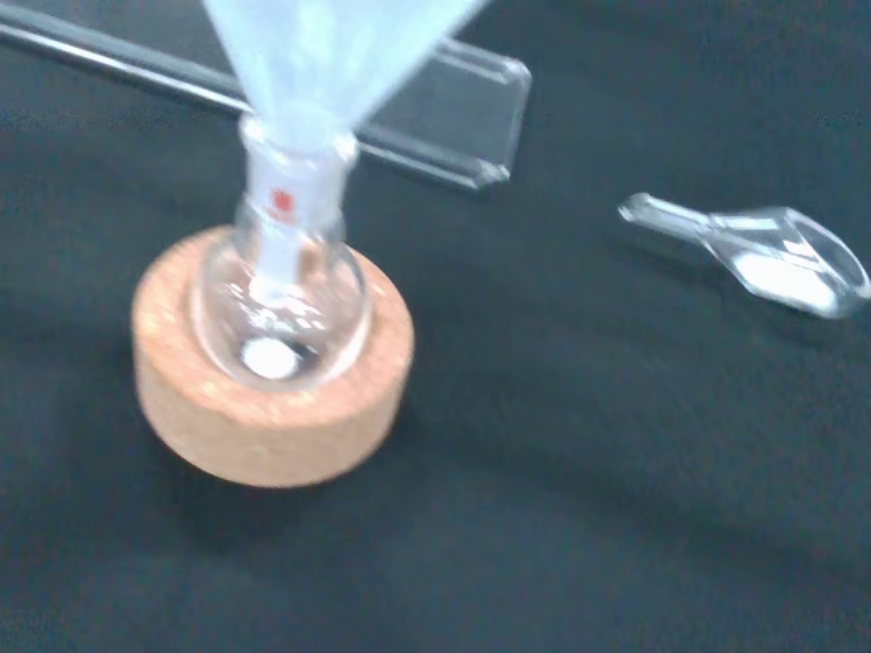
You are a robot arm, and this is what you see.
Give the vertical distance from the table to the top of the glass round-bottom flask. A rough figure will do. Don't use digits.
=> ninety-one millimetres
